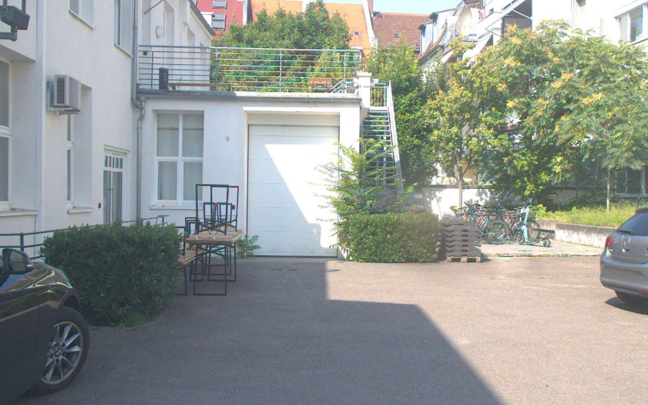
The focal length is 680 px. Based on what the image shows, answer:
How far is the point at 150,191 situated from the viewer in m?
17.7

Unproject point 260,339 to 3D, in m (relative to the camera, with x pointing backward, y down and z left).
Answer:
(-7.10, 1.35, 0.65)

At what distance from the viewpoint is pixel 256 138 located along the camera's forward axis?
18.4 meters

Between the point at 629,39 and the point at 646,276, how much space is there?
2216 centimetres

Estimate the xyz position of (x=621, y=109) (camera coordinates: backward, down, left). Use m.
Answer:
(-21.54, -2.83, -9.56)

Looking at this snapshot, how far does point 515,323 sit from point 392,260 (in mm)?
7625

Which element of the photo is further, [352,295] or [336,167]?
[336,167]

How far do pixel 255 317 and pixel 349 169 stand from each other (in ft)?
31.9

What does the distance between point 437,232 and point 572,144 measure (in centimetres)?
1264

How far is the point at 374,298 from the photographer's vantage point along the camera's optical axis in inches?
395

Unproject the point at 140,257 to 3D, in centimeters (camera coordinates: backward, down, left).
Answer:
(-768, 58, 203)

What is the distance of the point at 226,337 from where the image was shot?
23.0ft

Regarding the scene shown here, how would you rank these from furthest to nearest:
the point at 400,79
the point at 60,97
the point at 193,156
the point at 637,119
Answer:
the point at 400,79
the point at 637,119
the point at 193,156
the point at 60,97

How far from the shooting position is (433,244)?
15871 mm

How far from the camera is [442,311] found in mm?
9008

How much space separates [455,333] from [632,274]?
3.24 metres

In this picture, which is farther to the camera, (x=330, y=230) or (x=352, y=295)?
(x=330, y=230)

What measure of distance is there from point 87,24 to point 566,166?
54.3 feet

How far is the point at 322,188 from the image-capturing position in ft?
60.3

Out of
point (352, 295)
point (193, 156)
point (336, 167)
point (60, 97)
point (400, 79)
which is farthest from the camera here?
point (400, 79)

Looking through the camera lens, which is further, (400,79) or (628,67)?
(400,79)

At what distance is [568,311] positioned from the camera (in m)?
9.10

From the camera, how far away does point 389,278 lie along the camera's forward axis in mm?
12610
